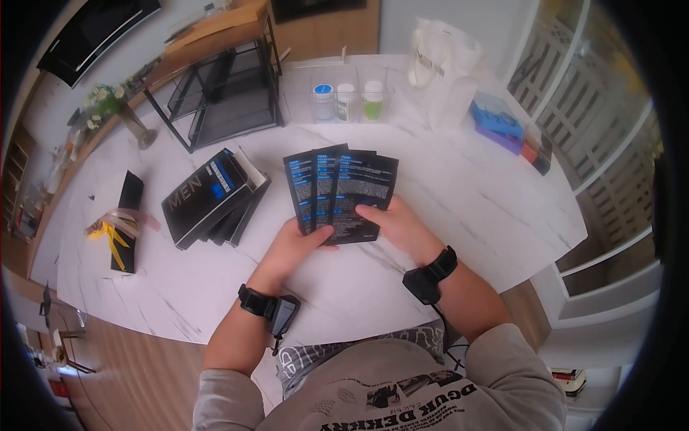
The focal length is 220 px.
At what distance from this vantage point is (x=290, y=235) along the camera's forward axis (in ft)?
1.09

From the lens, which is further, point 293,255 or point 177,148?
point 177,148

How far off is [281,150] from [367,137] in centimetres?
21.4

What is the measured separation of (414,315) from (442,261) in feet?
0.39

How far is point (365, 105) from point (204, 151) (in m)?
0.47

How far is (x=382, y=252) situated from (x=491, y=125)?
495 millimetres

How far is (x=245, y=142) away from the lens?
55.0cm

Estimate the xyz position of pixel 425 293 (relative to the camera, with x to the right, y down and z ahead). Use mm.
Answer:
(149, 134, 316)

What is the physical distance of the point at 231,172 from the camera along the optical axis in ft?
1.12

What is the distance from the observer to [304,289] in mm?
382

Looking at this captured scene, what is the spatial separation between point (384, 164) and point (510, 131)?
53.3 cm

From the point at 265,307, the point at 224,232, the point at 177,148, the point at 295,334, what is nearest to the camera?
the point at 265,307

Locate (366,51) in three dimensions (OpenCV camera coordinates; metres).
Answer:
(0.262, -1.244, 1.400)

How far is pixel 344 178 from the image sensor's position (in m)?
0.33

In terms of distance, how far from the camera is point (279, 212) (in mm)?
455

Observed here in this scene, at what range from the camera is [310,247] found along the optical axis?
13.29 inches

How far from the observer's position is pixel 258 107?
1.681 feet

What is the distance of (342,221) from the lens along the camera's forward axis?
36.3cm

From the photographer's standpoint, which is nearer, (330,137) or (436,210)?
(436,210)

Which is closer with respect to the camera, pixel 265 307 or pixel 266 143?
pixel 265 307

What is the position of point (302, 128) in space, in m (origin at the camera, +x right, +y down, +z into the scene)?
(-0.078, -0.210, 0.544)

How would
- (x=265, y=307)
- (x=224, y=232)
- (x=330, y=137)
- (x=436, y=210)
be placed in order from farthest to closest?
(x=330, y=137), (x=436, y=210), (x=224, y=232), (x=265, y=307)

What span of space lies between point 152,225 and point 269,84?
508 mm
